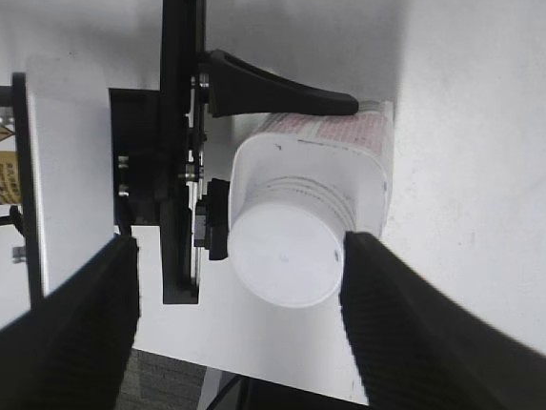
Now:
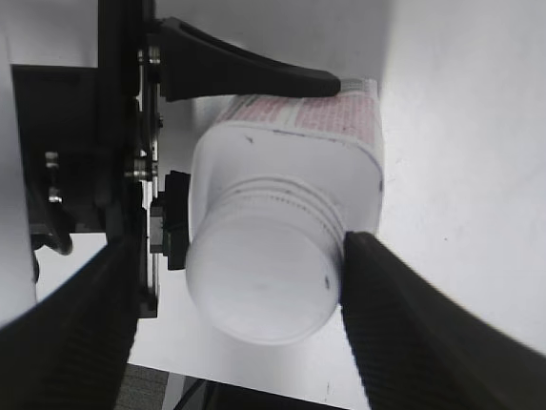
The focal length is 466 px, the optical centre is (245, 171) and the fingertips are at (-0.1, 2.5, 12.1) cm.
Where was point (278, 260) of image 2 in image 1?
[298, 237]
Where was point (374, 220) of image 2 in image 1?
[379, 214]
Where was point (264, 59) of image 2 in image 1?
[293, 83]
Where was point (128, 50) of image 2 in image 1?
[183, 76]
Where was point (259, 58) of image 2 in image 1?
[289, 82]
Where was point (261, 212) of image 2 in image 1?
[286, 198]
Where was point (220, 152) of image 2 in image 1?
[255, 156]
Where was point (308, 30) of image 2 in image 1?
[332, 58]
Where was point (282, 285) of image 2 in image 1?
[301, 257]
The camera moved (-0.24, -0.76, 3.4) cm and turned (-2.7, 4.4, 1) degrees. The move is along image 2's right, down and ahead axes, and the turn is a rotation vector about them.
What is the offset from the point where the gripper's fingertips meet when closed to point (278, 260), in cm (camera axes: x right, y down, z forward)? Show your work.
In image 1: (298, 237)
Lens distortion: small
Without the rotation = (298, 237) rotated by (2.7, -4.4, -1) degrees = (263, 214)
Shift in y = 214 - 260 = -46 px
Pixels from centre = 214 - 171 = 43 px
Depth = (focal length · move down - pixels from centre · move ahead) / shift = (466 · (-0.76) - 43 · 3.4) / (-46) = (-354.16 - 146.2) / (-46) = -500.36 / (-46) = 10.9 cm
Right of the camera = (x - centre x) · depth / focal length = (278 - 245) · 10.9 / 466 = 0.8 cm
Down from the camera = (y - centre y) · depth / focal length = (260 - 171) · 10.9 / 466 = 2.1 cm
Offset = (right, down, depth) - fingertips = (0.8, 2.1, 10.9) - (-0.1, 2.5, 12.1) = (0.9, -0.4, -1.2) cm
Between the fingers? yes
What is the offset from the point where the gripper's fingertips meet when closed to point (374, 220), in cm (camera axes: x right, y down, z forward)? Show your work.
In image 1: (379, 214)
Lens distortion: small
Without the rotation = (379, 214) rotated by (2.7, -4.4, -1) degrees = (341, 189)
Shift in x = 341 - 374 = -33 px
Pixels from centre = 341 - 245 = 96 px
Depth = (focal length · move right - pixels from centre · move ahead) / shift = (466 · (-0.24) - 96 · 3.4) / (-33) = (-111.84 - 326.4) / (-33) = -438.24 / (-33) = 13.3 cm
Right of the camera = (x - centre x) · depth / focal length = (374 - 245) · 13.3 / 466 = 3.7 cm
Down from the camera = (y - centre y) · depth / focal length = (220 - 171) · 13.3 / 466 = 1.4 cm
Offset = (right, down, depth) - fingertips = (3.7, 1.4, 13.3) - (-0.1, 2.5, 12.1) = (3.8, -1.1, 1.2) cm
Between the fingers? maybe
